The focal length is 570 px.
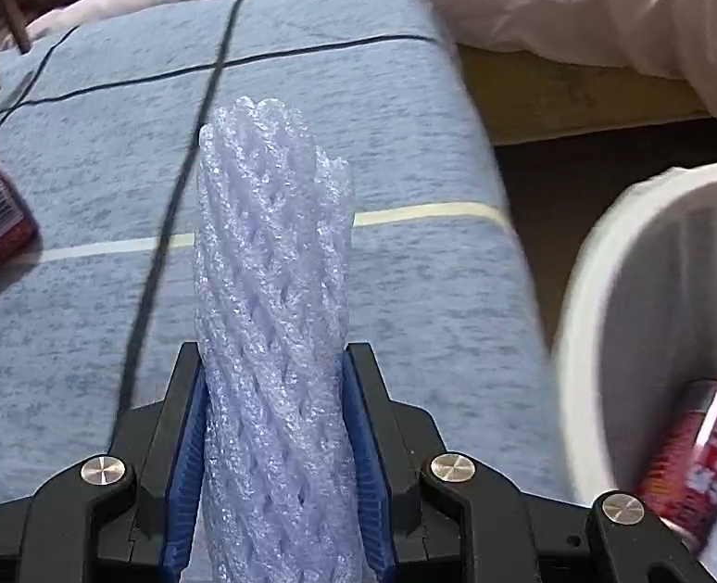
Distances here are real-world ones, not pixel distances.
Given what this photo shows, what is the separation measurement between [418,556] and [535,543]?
0.017m

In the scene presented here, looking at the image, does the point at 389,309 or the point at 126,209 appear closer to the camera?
the point at 389,309

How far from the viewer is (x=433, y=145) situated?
257mm

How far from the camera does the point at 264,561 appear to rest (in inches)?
3.92

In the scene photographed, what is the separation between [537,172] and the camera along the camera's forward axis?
2.480 ft

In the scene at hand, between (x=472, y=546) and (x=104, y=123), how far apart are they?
32.3 cm

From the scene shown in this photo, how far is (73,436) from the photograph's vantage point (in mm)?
182

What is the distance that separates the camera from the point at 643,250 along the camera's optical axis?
21.7cm

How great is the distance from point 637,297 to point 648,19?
480 mm

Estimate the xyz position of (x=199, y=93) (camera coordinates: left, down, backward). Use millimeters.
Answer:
(93, -117, -314)

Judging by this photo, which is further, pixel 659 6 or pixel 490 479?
pixel 659 6

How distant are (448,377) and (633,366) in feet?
0.356

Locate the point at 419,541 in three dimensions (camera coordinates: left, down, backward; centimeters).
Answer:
(-1.0, 3.6, -7.6)

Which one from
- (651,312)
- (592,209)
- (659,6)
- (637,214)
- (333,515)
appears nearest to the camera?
(333,515)

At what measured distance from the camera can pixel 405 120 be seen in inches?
10.74

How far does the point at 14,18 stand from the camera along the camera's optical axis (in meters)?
0.337

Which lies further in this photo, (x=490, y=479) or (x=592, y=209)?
(x=592, y=209)

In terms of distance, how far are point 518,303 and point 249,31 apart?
0.901 ft

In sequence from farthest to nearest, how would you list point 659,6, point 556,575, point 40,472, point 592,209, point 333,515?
point 592,209 > point 659,6 > point 40,472 > point 333,515 > point 556,575

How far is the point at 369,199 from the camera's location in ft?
0.783

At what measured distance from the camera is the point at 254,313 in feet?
0.361

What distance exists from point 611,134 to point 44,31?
29.75 inches

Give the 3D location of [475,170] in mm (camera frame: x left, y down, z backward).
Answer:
(-54, -53, -250)
